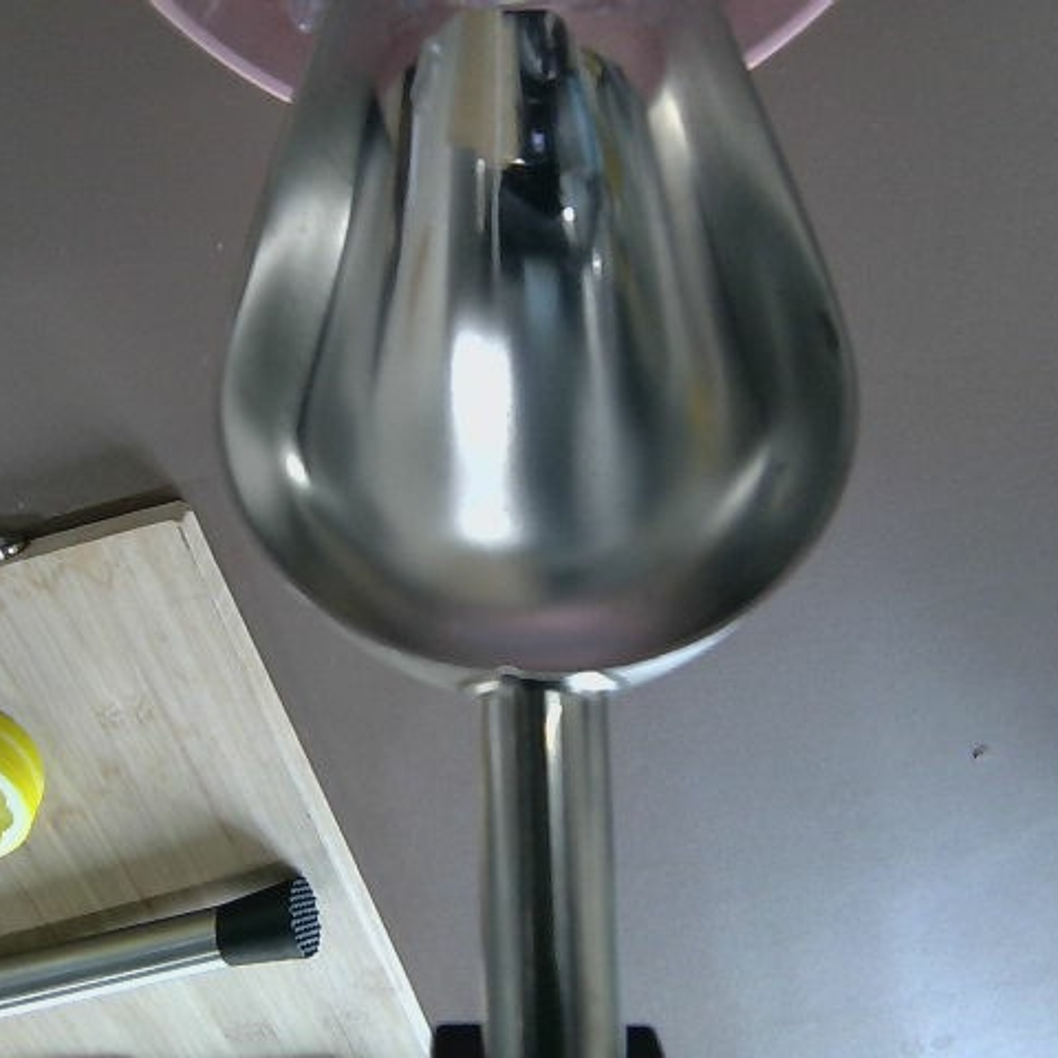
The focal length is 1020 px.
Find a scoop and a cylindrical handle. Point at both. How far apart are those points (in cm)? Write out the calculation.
Scoop: at (541, 355), depth ≈ 11.8 cm
Cylindrical handle: at (541, 862), depth ≈ 11.1 cm
Offset in the image plane ≈ 5.6 cm
Depth offset = 11.8 - 11.1 = 0.7 cm
Distance = sqrt(offset in the image plane^2 + depth offset^2) = sqrt(5.6^2 + 0.7^2) = 5.6 cm
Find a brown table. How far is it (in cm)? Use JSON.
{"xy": [984, 664], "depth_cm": 40.9}
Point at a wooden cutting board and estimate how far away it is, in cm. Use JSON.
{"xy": [148, 706], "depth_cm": 38.4}
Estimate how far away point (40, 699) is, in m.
0.380
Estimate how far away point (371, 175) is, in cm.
12.4
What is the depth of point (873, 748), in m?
0.426
